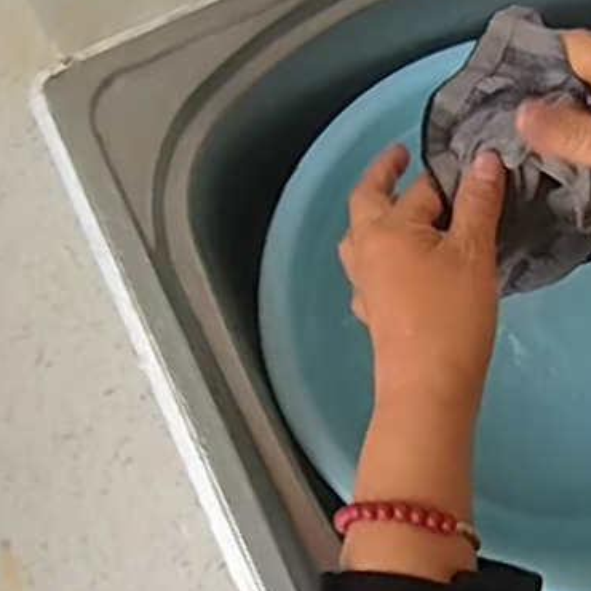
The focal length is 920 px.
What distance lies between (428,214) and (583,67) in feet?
0.344

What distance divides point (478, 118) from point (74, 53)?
249mm

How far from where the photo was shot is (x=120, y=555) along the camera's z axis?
47.6 cm

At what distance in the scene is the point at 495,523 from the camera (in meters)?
0.579

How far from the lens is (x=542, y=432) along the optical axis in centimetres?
59.9

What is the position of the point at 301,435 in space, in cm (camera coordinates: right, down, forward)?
(0.5, 7.5, 51.9)

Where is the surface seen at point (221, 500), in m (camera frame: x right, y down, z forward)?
(-0.034, 0.098, 0.474)

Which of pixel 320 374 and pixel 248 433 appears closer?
pixel 248 433

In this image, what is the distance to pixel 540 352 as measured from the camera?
0.611 m

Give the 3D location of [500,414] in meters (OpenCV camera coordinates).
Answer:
(0.134, 0.076, 0.601)

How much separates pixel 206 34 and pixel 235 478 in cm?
24.8

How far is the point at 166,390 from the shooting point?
49.1 centimetres

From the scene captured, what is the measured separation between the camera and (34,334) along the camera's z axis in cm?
50.5

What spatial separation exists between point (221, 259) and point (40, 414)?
0.123 meters

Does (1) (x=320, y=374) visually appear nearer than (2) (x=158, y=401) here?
No

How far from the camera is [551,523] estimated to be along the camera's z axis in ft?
1.913

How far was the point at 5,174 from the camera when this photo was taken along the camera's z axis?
1.730 feet

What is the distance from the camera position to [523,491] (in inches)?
23.14

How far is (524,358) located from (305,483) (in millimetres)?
194

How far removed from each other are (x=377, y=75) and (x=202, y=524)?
0.958ft
